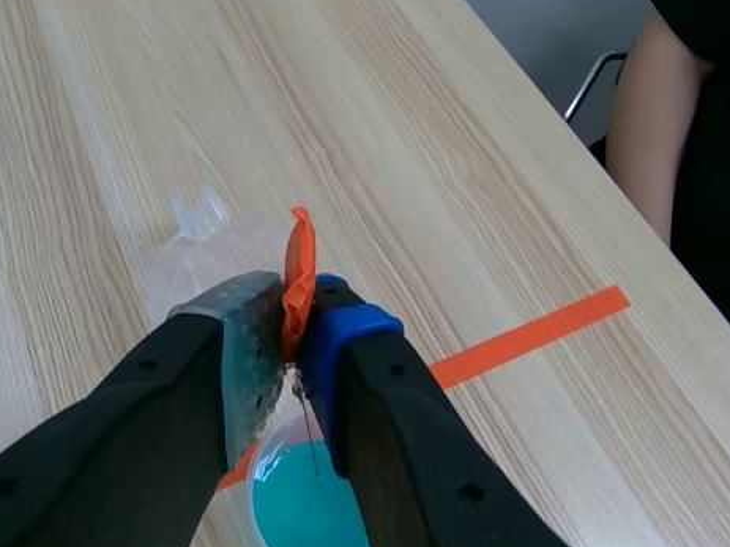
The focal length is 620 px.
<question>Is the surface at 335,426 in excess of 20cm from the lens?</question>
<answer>No</answer>
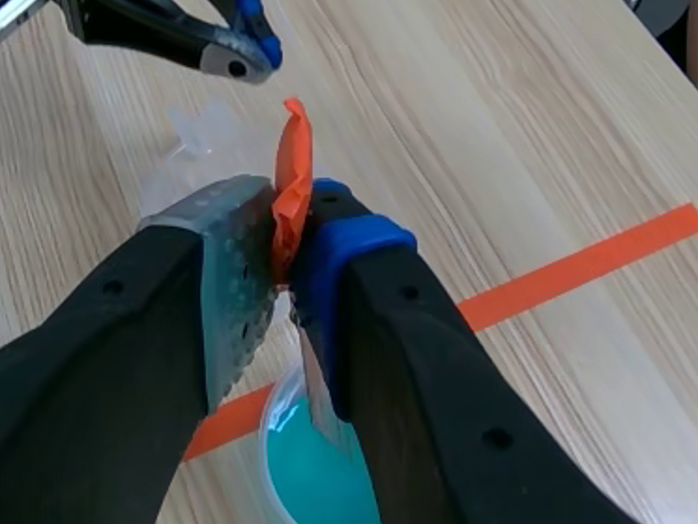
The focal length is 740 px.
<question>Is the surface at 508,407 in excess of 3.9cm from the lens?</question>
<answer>Yes</answer>
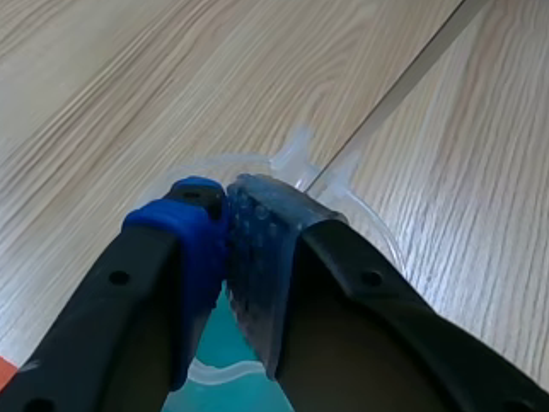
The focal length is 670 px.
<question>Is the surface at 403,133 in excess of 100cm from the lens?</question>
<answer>No</answer>
